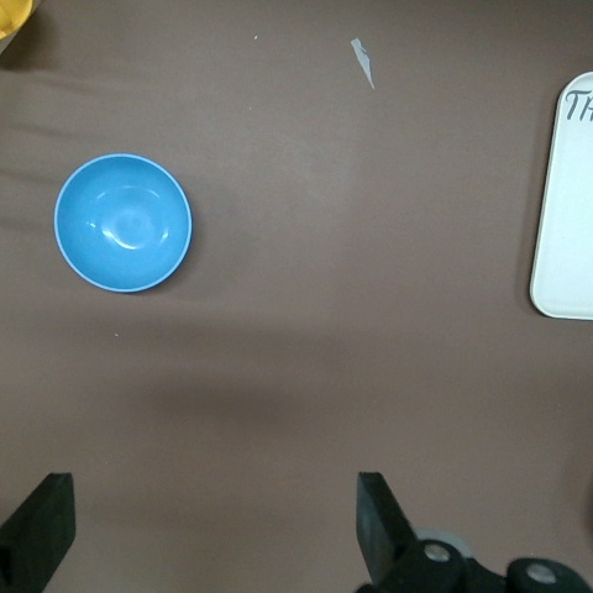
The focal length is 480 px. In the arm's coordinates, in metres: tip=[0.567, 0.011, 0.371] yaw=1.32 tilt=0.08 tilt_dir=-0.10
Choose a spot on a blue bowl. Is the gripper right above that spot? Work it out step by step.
Blue bowl: pixel (121, 213)
Where the gripper would land: (234, 300)
Error right in the picture ≈ -0.116 m
Error up in the picture ≈ 0.098 m
Picture right, in the arm's axes = (cos(yaw), sin(yaw)) = (cos(1.32), sin(1.32)) = (0.248, 0.969)
Picture up, in the arm's axes = (-sin(yaw), cos(yaw)) = (-0.969, 0.248)
Move = error right × picture right + error up × picture up = -0.116 × (0.248, 0.969) + 0.098 × (-0.969, 0.248) = (-0.124, -0.088) m
Goal = tip + move = (0.567, 0.011) + (-0.124, -0.088) = (0.443, -0.077) m
Length of the move = √((-0.124)² + (-0.088)²) = 0.152 m
Lined up (within 0.02 m)? 0.152 ≥ 0.02, so no
